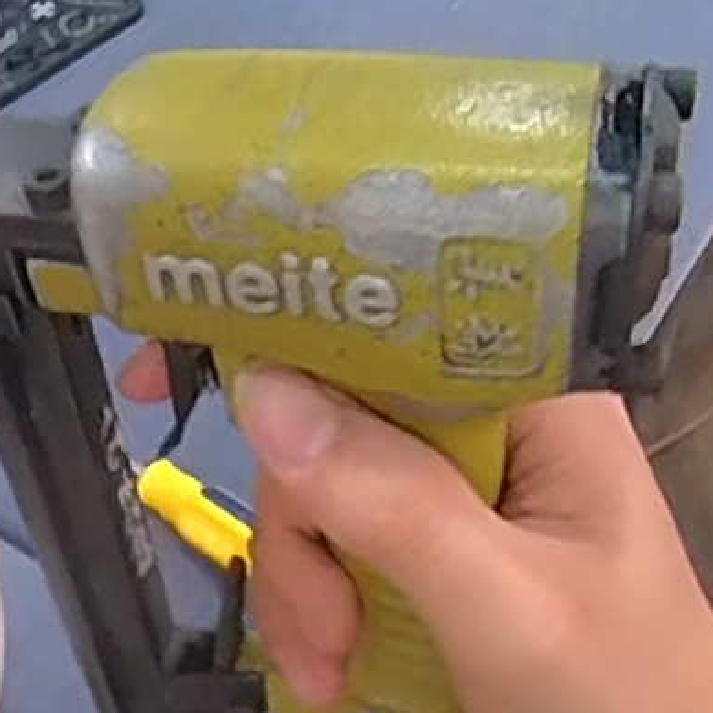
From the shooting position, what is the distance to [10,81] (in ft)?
2.55

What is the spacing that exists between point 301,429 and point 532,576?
1.87 inches

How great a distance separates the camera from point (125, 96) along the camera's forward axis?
189 millimetres

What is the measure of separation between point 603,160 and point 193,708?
0.630ft

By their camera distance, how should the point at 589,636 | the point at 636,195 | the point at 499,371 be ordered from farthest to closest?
the point at 589,636 → the point at 499,371 → the point at 636,195

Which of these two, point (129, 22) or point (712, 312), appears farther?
point (712, 312)

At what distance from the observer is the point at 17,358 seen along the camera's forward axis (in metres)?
0.23

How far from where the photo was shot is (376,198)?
171mm

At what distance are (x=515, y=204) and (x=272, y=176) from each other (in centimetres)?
3.5

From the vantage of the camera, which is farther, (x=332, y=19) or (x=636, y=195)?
(x=332, y=19)

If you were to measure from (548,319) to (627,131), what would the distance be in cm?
2.9

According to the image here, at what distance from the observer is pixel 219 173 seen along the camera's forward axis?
6.94 inches

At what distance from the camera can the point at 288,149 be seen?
176mm

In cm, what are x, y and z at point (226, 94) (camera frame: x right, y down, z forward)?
(-2.0, -4.0, 18.6)

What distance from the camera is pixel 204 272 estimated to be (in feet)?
0.61

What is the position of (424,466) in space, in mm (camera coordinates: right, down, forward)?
(11, 19, 201)

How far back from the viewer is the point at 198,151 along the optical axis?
178 millimetres

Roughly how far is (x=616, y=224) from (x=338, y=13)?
28.20 inches

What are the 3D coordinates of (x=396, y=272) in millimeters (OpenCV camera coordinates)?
(6, -12, 177)

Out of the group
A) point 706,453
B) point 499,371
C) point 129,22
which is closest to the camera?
point 499,371

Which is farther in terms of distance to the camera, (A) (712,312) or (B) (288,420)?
(A) (712,312)

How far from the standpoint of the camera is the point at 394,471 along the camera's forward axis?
0.655 ft
